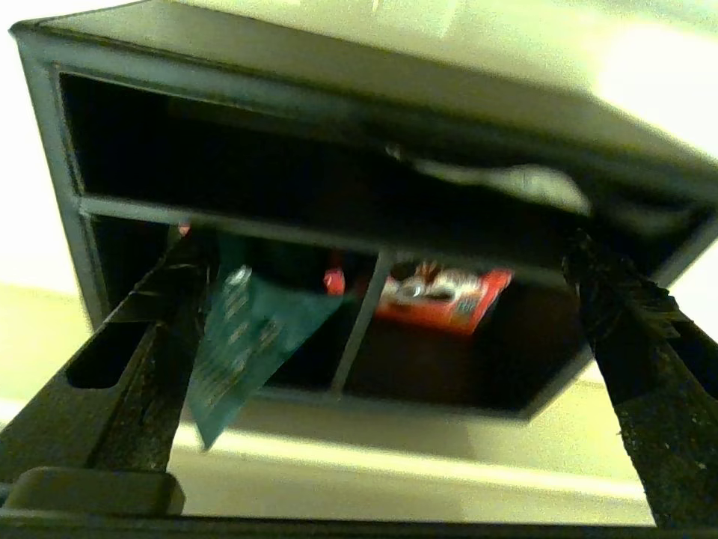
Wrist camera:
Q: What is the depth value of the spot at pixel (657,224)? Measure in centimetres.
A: About 13.6 cm
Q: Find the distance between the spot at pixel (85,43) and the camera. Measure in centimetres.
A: About 9.6 cm
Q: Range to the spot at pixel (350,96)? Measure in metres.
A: About 0.103 m
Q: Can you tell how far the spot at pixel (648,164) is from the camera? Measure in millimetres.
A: About 117 mm
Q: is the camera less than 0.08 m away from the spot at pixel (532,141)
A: Nope
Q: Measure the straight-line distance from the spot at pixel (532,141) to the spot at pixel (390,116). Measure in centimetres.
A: About 3.4 cm
